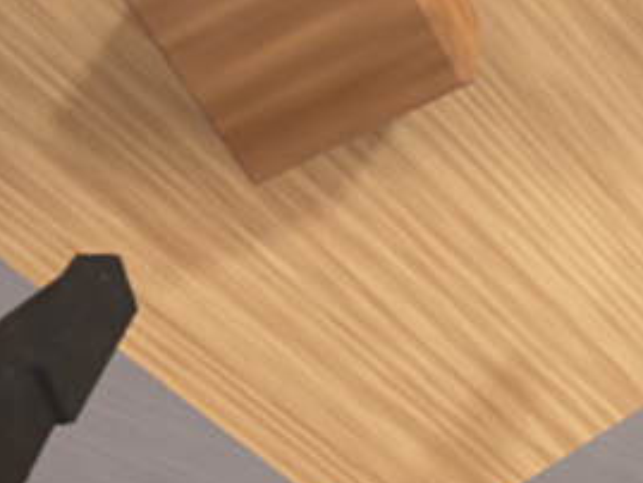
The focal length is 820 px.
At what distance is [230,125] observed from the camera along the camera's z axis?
108 mm

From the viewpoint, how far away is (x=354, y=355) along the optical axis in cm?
16.6

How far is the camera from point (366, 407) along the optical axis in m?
0.172

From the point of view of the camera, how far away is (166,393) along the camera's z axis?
18.3 centimetres

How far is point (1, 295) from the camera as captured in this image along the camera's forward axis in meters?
0.177

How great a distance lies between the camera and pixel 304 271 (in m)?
0.158

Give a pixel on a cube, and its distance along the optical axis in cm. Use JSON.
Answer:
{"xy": [304, 3], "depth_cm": 9.8}

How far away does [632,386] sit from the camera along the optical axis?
0.158 meters
